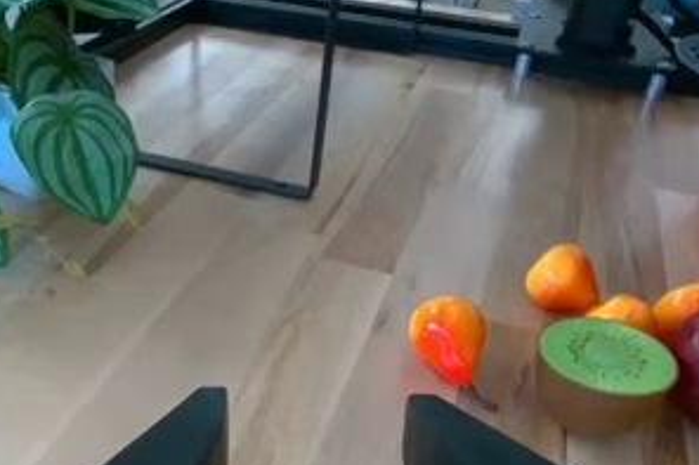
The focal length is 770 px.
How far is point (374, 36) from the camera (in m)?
0.71
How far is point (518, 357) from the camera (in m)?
0.34
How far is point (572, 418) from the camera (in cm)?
28.8
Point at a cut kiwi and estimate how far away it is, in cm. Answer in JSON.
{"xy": [605, 381], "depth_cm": 27.7}
